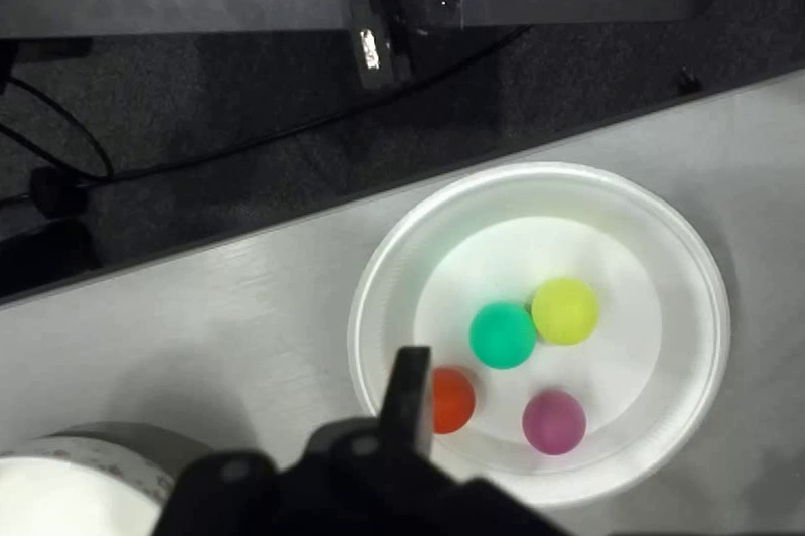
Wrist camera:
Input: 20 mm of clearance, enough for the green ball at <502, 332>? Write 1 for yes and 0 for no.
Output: 0
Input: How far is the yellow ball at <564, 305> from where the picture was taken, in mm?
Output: 424 mm
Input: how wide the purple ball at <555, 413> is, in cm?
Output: 3.8 cm
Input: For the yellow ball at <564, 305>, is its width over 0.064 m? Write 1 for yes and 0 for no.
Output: 0
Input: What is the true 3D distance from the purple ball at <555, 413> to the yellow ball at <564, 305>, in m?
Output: 0.068 m
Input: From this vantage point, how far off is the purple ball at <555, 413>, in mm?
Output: 442 mm
